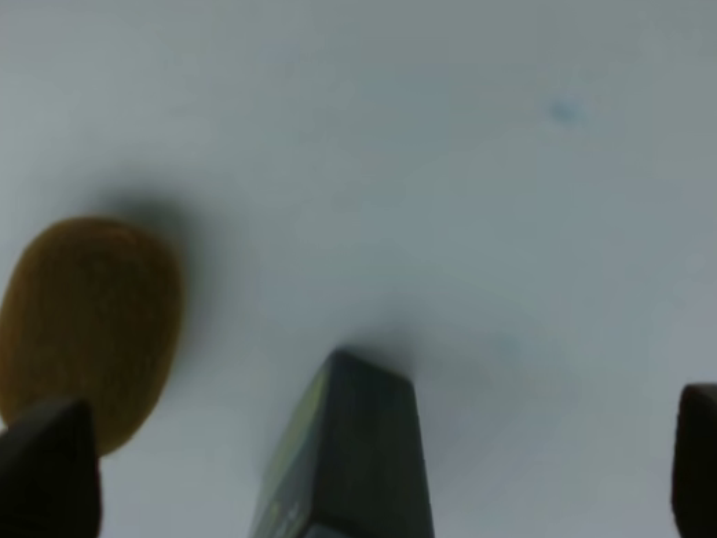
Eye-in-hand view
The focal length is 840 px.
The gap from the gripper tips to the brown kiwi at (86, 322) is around 14cm.
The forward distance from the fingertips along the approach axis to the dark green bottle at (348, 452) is 8cm.
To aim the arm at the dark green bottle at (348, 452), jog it 0cm left and 7cm down.
